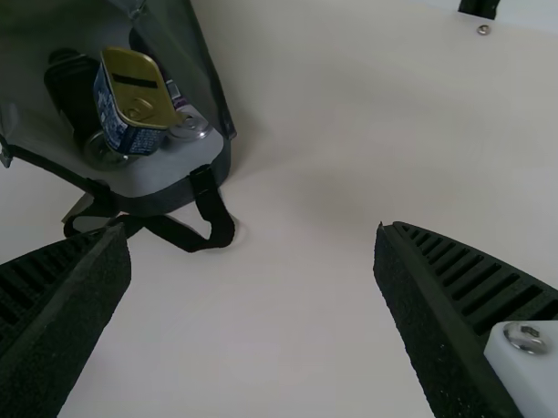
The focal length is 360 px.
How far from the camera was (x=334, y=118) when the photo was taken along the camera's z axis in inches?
14.90

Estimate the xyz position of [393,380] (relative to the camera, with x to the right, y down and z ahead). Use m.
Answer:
(0.089, 0.133, 0.276)

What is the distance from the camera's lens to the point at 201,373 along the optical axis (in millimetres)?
303

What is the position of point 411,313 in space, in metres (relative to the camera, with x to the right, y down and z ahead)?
(0.032, 0.026, 0.087)

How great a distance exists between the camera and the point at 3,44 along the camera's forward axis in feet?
1.565

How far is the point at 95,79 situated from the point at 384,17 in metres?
0.334

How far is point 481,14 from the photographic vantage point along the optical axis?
39.3 centimetres

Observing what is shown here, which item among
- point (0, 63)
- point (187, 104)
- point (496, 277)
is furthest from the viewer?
point (0, 63)

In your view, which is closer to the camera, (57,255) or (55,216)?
(57,255)

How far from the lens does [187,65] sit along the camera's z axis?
291 mm

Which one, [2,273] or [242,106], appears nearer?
[2,273]

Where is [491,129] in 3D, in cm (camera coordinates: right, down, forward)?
(20.5, -7.6, 34.2)

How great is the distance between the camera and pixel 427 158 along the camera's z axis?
0.343 metres

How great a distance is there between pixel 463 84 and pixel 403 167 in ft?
0.380

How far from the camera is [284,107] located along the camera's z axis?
1.297 feet

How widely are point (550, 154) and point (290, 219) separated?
24.4 centimetres

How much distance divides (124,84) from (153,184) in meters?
0.104

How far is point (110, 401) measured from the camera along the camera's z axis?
30.6cm

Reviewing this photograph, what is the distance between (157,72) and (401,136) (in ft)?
0.841

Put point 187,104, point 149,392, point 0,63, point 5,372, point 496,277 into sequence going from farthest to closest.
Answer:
point 0,63, point 187,104, point 149,392, point 496,277, point 5,372

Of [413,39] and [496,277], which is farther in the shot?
[413,39]

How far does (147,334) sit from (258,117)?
0.247 m

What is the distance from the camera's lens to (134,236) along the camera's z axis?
366mm
